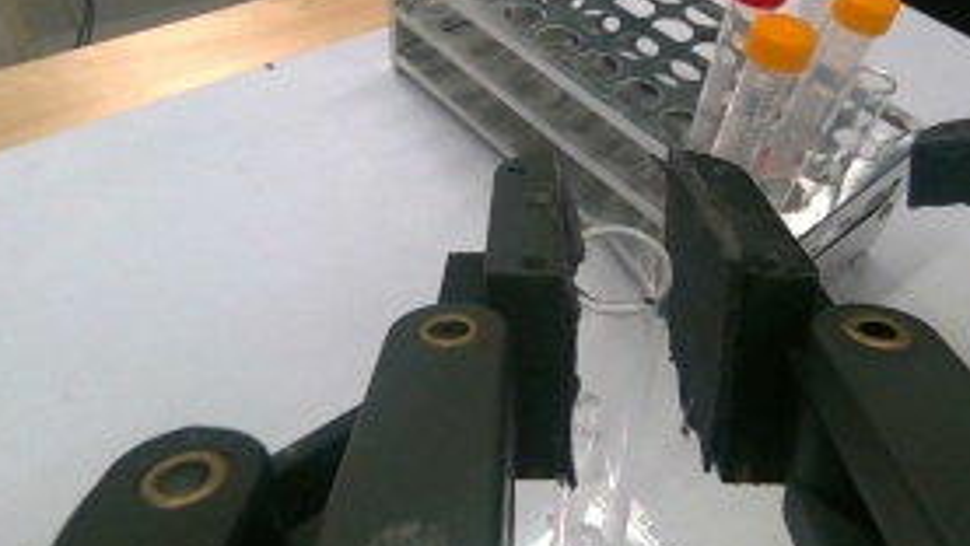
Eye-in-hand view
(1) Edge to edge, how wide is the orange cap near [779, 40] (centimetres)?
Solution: I'd estimate 1.8 cm.
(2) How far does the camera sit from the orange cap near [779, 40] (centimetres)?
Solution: Roughly 23.6 cm from the viewpoint.
